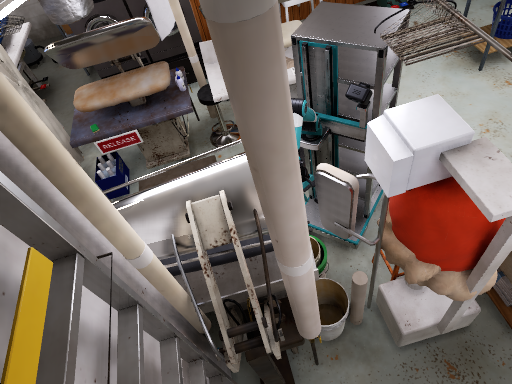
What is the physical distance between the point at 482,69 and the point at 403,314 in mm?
3144

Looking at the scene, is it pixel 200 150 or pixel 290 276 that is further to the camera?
pixel 200 150

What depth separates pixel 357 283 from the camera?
2065mm

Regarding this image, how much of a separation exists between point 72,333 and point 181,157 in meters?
3.394

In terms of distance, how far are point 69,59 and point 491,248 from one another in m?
3.491

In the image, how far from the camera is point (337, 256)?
2949mm

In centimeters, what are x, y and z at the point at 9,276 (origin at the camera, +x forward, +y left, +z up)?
(74.2, 50.6, -17.4)

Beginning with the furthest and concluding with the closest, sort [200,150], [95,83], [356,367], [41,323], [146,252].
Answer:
1. [200,150]
2. [95,83]
3. [356,367]
4. [146,252]
5. [41,323]

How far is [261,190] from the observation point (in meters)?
0.904

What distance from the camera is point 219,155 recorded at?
3.924 m

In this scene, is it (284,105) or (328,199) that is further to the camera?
(328,199)

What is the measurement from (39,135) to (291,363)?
2.285m

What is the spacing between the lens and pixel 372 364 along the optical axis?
242.5cm

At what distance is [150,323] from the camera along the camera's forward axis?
112.3 cm

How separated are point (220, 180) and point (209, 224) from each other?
217 mm

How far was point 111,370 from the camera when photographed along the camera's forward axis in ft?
3.339

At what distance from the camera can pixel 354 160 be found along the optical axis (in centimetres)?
268.6

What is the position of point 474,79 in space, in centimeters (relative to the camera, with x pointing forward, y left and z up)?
(392.1, -237.1, 122.1)

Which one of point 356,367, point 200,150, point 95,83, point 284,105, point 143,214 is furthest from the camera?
point 200,150

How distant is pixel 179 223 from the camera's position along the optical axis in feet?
5.490

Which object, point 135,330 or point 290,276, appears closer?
point 135,330

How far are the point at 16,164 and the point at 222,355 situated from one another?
3.711 ft

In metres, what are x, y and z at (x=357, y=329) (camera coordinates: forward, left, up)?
(2.577, -0.724, -0.981)
